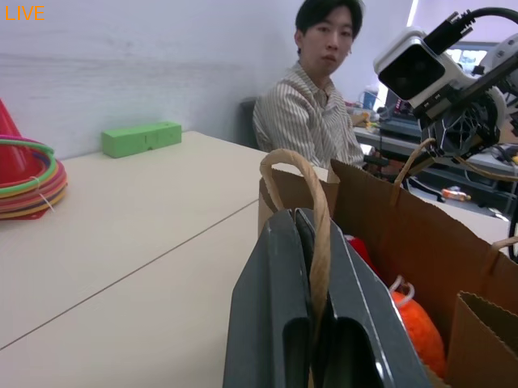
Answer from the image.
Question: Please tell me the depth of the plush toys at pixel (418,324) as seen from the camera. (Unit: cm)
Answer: Roughly 23.5 centimetres from the viewpoint.

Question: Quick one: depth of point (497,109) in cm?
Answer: That's 25.0 centimetres.

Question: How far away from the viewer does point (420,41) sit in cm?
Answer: 25.0 centimetres.

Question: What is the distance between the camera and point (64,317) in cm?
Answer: Roughly 30.9 centimetres from the viewpoint.

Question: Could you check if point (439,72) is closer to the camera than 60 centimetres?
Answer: Yep.

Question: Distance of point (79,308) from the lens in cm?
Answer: Looks like 32.2 centimetres.

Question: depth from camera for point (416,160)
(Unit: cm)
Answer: Roughly 29.5 centimetres from the viewpoint.

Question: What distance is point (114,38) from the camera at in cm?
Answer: Somewhere near 72.7 centimetres.

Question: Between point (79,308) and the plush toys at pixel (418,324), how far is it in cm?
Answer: roughly 31.2 centimetres

